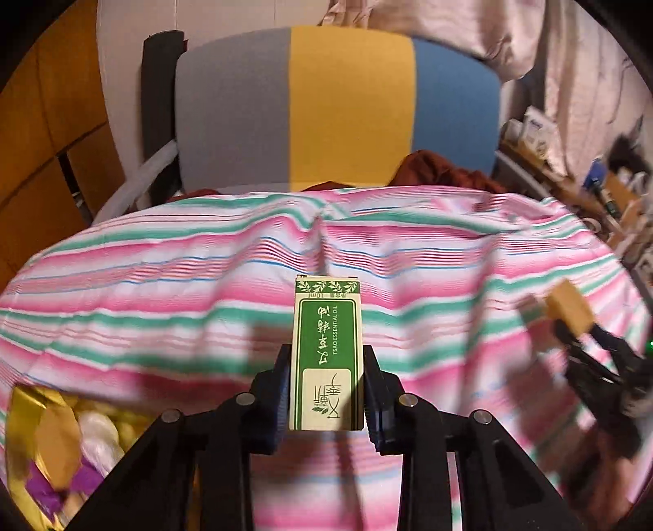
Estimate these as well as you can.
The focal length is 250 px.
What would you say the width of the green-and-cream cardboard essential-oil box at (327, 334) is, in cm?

3.0 centimetres.

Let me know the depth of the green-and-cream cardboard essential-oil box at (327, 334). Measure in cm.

10.8 centimetres.

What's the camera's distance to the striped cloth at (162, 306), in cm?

21.1 centimetres.

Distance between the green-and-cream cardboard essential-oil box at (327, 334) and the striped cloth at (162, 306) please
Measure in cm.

19.3 centimetres.

